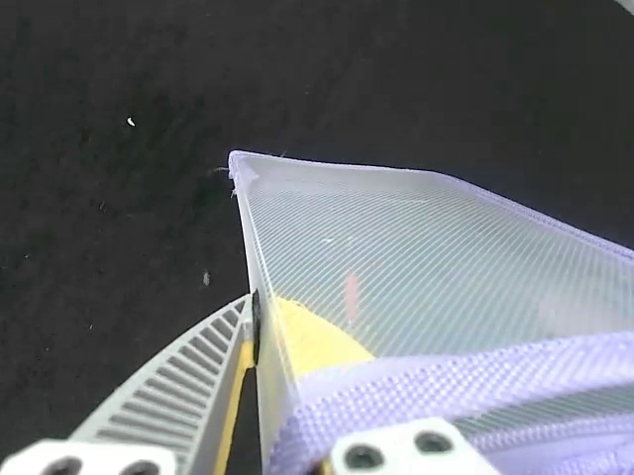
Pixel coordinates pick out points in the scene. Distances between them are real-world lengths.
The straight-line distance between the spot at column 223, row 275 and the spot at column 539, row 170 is 22.2 cm.
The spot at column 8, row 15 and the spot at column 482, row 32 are 28.4 cm apart.
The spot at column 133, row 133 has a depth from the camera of 26.4 cm.
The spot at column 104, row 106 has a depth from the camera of 26.2 cm.
